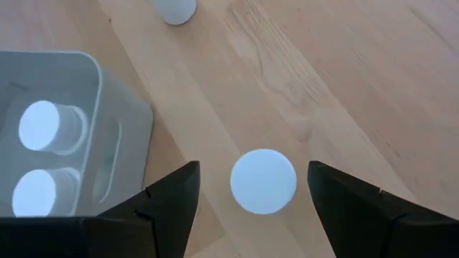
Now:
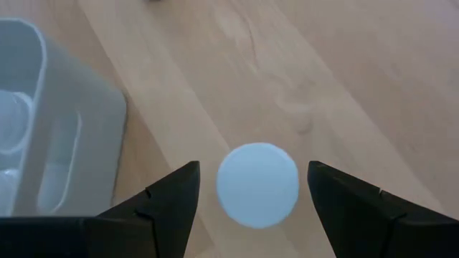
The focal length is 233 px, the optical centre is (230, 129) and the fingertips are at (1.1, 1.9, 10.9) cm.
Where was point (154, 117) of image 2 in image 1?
[175, 124]
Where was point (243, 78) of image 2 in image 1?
[252, 93]
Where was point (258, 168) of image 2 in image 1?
[264, 170]
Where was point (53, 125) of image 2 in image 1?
[104, 133]
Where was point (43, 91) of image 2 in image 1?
[100, 107]
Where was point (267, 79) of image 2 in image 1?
[273, 94]
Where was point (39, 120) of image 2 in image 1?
[96, 130]
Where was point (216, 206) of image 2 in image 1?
[230, 199]
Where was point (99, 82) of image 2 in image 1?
[134, 95]
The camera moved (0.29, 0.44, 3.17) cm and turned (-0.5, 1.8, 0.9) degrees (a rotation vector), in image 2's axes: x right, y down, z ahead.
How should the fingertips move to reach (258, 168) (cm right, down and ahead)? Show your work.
In image 1: (264, 170)
Lens distortion: small
With the camera's turn undone = (264, 170) rotated by (0.5, -1.8, -0.9) degrees = (257, 167)
Shift in x = 257 − 258 = -1 px, too small to triangulate
Estimated depth ≈ 11.5 cm
Right of the camera = (x − centre x) × depth / focal length = (258 − 230) × 11.5 / 233 = 1.4 cm
Down from the camera = (y − centre y) × depth / focal length = (168 − 129) × 11.5 / 233 = 1.9 cm
From the fingertips = (right, down, depth) − fingertips = (1.4, 1.9, 11.5) − (1.1, 1.9, 10.9) = (0.3, 0.0, 0.6) cm
Between the fingers? maybe
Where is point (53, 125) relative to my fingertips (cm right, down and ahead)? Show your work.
In image 1: (104, 133)
Lens distortion: small
With the camera's turn undone = (104, 133) rotated by (0.5, -1.8, -0.9) degrees = (94, 133)
Shift in x = 94 − 53 = 41 px
Pixels from centre = 94 − 230 = -136 px
Depth = (focal length × move right − pixels from centre × move ahead) / shift = (233 × 0.29 − (-136) × 3.17) / 41 = (67.57 − (-431.12)) / 41 = 498.69 / 41 = 12.2 cm
Right of the camera = (x − centre x) × depth / focal length = (53 − 230) × 12.2 / 233 = -9.3 cm
Down from the camera = (y − centre y) × depth / focal length = (125 − 129) × 12.2 / 233 = -0.2 cm
From the fingertips = (right, down, depth) − fingertips = (-9.3, -0.2, 12.2) − (1.1, 1.9, 10.9) = (-10.4, -2.1, 1.3) cm
Between the fingers? no
